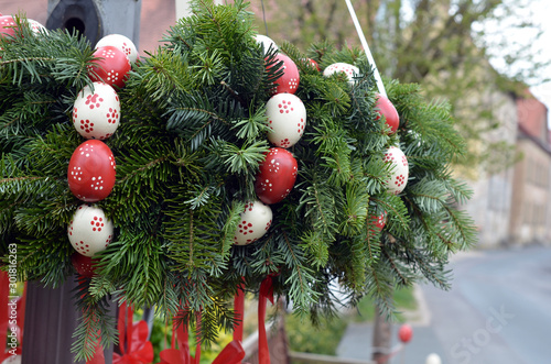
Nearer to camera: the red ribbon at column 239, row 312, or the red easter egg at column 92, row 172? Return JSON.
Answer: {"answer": "red easter egg"}
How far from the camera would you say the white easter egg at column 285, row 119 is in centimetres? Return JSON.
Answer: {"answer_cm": 73.4}
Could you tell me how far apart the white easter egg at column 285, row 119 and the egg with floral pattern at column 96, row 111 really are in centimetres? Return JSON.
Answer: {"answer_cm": 18.7}
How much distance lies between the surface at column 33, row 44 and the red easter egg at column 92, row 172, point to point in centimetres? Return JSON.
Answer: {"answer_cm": 14.9}
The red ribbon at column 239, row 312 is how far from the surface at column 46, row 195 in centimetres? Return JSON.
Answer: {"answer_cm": 34.2}
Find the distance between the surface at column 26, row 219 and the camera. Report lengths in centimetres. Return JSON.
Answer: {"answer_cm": 68.9}
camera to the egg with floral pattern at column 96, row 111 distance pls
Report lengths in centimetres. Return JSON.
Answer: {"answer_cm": 69.5}
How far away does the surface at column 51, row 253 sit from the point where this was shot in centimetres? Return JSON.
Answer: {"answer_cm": 72.3}
